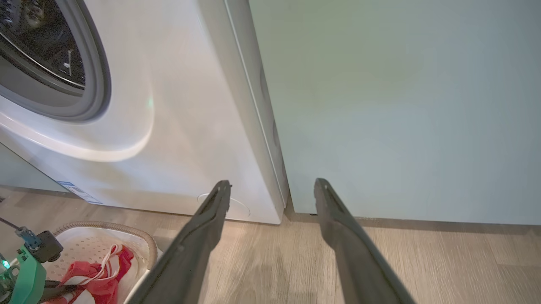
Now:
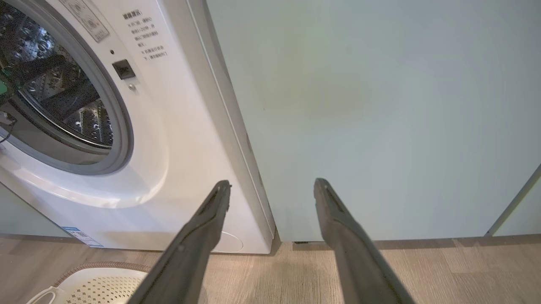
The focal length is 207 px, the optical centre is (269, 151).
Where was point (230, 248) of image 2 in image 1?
[235, 215]
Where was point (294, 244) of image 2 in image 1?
[309, 215]
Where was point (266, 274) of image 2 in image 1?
[275, 246]
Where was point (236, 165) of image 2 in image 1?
[244, 111]
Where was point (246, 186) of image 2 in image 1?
[256, 142]
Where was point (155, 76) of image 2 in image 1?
out of view
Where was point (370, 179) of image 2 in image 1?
[434, 140]
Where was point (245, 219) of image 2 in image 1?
[254, 184]
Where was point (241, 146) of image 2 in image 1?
[250, 81]
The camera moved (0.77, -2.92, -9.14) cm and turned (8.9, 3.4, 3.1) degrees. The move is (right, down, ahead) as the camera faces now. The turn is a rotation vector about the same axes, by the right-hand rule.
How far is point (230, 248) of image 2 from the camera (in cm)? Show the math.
In image 1: (235, 215)
Lens distortion: small
Corrected for the turn = (235, 215) rotated by (-8.9, -3.4, -3.1) degrees = (224, 256)
Parallax in y = 256 - 248 = 8 px, too small to triangulate
Depth by eye ~ 50.4 cm
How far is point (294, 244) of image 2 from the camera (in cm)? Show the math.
In image 1: (309, 215)
Lens distortion: small
Corrected for the turn = (309, 215) rotated by (-8.9, -3.4, -3.1) degrees = (303, 249)
Parallax in x = 303 - 294 = 9 px, too small to triangulate
Depth by eye ~ 54.5 cm
